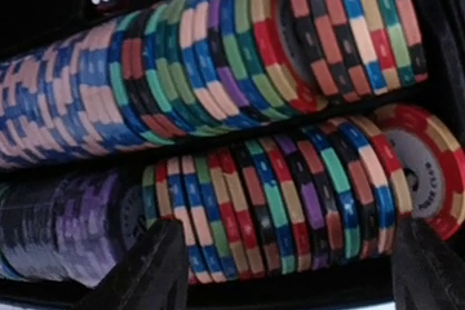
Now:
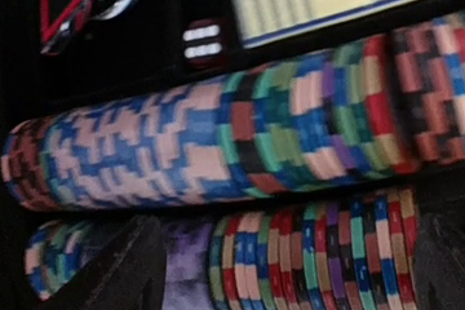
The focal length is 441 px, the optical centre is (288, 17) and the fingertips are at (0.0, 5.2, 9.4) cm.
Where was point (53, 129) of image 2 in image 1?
out of view
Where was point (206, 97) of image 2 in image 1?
[99, 38]
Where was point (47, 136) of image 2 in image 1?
out of view
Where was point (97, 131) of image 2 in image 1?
[3, 82]
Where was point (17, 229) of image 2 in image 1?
out of view
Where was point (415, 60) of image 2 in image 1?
out of view
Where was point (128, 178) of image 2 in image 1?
[31, 129]
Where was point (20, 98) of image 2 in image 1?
out of view
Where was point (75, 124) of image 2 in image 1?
out of view
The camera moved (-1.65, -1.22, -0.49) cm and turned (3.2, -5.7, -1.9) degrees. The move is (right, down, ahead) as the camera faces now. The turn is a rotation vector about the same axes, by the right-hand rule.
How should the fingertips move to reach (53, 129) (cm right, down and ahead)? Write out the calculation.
Match in image 1: out of view, so can't triangulate
Depth by eye ~ 13.7 cm
Right of the camera ~ -8.3 cm
Down from the camera ~ 4.0 cm
Offset = (right, down, depth) - fingertips = (-8.3, 4.0, 13.7) - (0.0, 5.2, 9.4) = (-8.3, -1.2, 4.3) cm
Would the fingertips close on that exact spot? no
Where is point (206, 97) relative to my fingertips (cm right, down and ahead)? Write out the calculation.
Match in image 1: (99, 38)
Lens distortion: too large to triangulate
Depth by eye ~ 12.0 cm
Right of the camera = (x - centre x) * depth / focal length = (206 - 288) * 12.0 / 441 = -2.2 cm
Down from the camera = (y - centre y) * depth / focal length = (97 - 17) * 12.0 / 441 = 2.2 cm
Offset = (right, down, depth) - fingertips = (-2.2, 2.2, 12.0) - (0.0, 5.2, 9.4) = (-2.2, -3.0, 2.6) cm
Would the fingertips close on that exact spot? no
